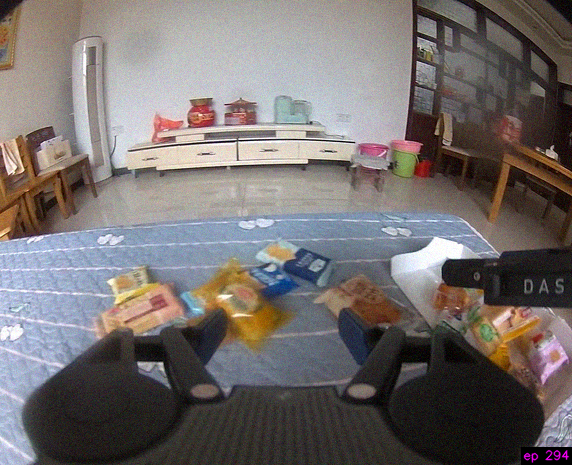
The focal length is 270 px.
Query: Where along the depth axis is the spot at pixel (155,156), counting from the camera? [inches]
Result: 89.1 inches.
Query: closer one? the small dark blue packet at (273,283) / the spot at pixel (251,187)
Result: The small dark blue packet at (273,283).
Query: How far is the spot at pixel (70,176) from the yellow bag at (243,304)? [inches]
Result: 117.8 inches.
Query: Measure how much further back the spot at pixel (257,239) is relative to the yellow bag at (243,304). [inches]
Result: 7.3 inches.
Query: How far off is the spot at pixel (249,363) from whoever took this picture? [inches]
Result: 10.2 inches.
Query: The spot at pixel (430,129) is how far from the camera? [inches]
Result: 101.6 inches.
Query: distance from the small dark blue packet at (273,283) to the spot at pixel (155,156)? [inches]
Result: 98.2 inches.
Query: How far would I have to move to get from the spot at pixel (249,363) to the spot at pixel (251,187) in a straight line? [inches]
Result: 78.0 inches.
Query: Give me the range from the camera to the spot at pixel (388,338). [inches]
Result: 3.3 inches.
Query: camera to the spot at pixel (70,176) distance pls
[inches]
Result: 81.7 inches.
